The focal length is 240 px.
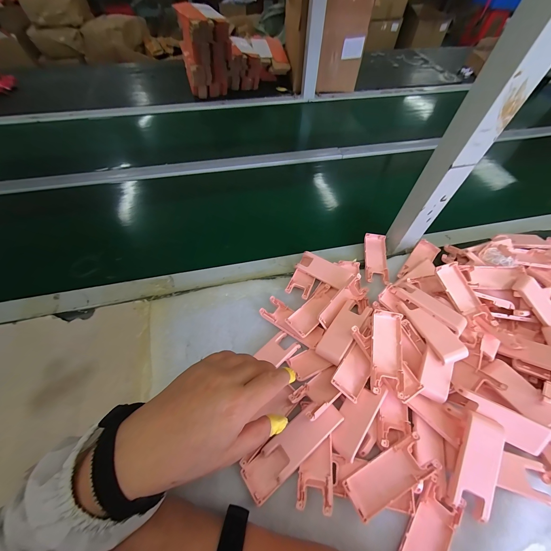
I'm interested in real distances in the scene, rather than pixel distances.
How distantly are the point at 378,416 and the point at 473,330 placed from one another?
0.601ft

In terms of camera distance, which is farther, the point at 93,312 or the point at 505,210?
the point at 505,210

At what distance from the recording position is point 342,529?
262 mm

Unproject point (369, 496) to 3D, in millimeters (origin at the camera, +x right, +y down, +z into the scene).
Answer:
(103, 243, 264)

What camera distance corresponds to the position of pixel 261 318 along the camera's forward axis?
1.257 ft

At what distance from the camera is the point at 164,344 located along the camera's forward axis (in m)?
0.362

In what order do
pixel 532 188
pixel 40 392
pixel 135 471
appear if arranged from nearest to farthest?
1. pixel 135 471
2. pixel 40 392
3. pixel 532 188

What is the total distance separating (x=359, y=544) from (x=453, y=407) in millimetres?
186

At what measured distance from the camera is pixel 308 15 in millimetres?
685

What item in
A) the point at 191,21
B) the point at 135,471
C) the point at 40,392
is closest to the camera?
the point at 135,471

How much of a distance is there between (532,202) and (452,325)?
1081mm

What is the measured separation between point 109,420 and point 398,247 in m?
0.472

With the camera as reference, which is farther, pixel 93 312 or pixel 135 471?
pixel 93 312

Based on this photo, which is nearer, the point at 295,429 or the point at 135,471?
the point at 135,471

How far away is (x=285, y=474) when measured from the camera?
265 millimetres

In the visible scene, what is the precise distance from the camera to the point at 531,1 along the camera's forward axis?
8.14 inches

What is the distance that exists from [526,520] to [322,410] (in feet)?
0.792

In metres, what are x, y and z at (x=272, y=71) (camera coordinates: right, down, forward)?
(-0.011, -0.715, 0.840)

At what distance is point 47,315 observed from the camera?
1.236ft

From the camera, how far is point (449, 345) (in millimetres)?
315

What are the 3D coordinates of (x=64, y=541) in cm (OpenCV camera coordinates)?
(-14.7, 18.5, 16.6)

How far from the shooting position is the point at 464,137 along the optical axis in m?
0.283

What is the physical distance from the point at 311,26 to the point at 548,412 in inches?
38.47
